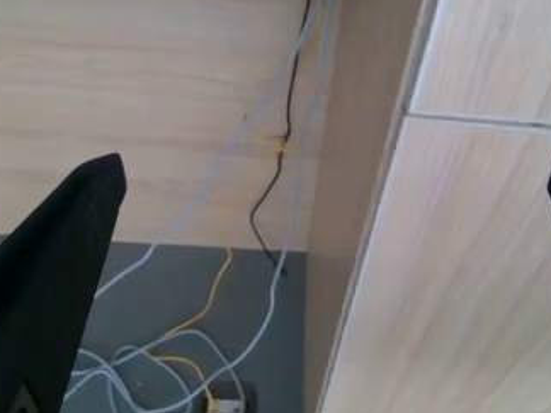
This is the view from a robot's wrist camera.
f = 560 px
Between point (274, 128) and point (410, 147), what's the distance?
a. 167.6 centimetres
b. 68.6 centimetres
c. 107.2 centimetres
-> b. 68.6 centimetres
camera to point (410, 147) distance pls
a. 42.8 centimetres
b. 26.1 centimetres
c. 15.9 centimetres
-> a. 42.8 centimetres
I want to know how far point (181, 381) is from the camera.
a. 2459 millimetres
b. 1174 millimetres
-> b. 1174 millimetres
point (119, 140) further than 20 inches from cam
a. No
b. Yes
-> b. Yes
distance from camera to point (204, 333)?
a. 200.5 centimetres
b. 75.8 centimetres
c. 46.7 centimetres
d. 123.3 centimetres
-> d. 123.3 centimetres
